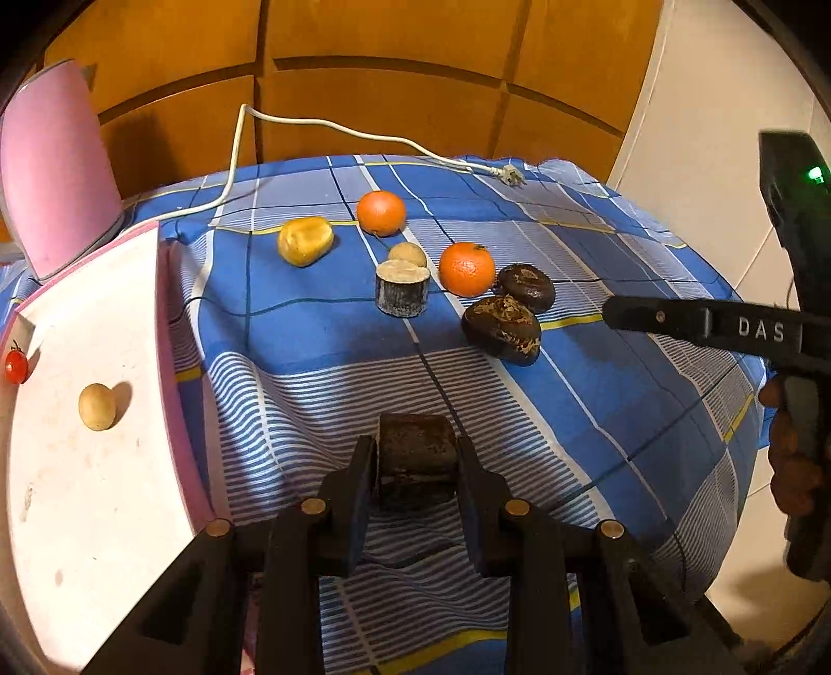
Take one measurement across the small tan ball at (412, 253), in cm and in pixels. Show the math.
Actual size ~ 2.5 cm
Edges: (391, 248), (426, 257)
Size in pixels = sqrt((426 - 391)**2 + (257 - 248)**2) = 36 px
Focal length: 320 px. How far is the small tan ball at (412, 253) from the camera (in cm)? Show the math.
Depth = focal length * actual size / size in pixels = 320 * 2.5 / 36 = 22.2 cm
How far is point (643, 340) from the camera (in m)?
0.222
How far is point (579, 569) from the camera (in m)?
0.062
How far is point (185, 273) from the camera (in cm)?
16.9
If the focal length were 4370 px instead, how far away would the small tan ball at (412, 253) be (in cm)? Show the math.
Depth = focal length * actual size / size in pixels = 4370 * 2.5 / 36 = 303.5 cm
